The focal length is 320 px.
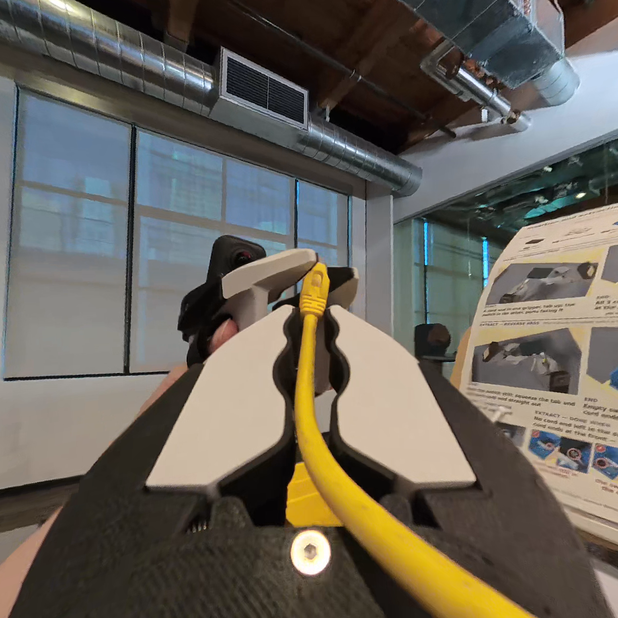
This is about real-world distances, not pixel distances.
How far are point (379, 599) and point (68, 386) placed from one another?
9.510 ft

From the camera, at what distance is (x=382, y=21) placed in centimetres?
235.7

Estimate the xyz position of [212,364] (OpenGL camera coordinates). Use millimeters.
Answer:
(-29, -17, -95)

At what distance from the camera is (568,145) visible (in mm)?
2354

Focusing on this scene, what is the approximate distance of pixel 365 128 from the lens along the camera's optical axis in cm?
363.7

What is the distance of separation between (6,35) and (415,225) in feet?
13.621

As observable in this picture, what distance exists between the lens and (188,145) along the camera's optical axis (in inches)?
119.09

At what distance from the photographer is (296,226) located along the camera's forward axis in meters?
3.563

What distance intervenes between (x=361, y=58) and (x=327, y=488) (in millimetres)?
3182

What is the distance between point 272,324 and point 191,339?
140mm

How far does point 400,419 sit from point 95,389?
287.5 cm

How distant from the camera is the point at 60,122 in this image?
2536mm

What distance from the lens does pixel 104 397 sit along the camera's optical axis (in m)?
2.416

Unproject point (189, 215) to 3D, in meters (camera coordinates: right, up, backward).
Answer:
(-1.074, 0.824, -2.973)

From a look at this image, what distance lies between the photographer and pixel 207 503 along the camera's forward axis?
0.198ft

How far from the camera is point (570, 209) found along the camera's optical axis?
4228mm

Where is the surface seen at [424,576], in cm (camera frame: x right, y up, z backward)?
(1.7, -3.9, -4.5)

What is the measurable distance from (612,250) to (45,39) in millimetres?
2799
